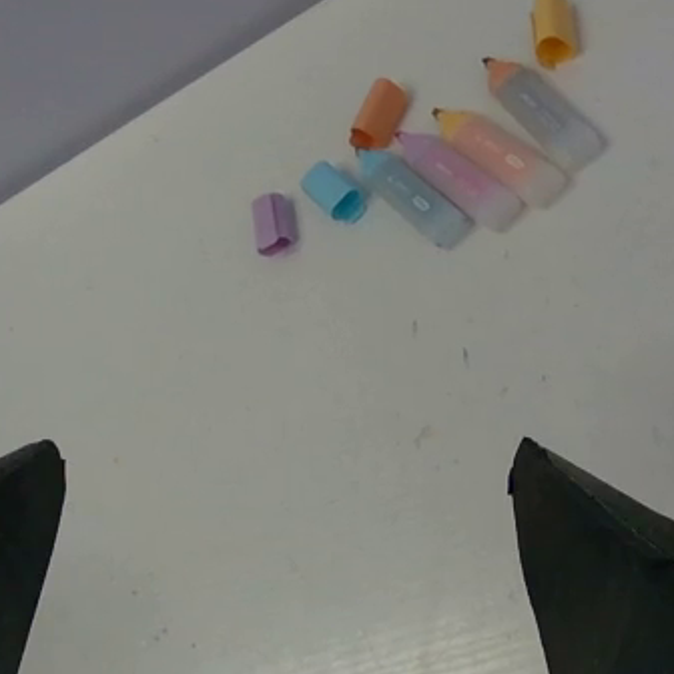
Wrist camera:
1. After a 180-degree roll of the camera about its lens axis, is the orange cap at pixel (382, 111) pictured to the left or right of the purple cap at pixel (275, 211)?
left
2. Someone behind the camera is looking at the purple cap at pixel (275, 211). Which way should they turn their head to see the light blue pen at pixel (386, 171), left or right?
right
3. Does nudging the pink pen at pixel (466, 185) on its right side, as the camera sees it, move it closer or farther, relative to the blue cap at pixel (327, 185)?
closer
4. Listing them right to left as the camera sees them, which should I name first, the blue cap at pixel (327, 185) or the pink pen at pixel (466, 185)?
the pink pen
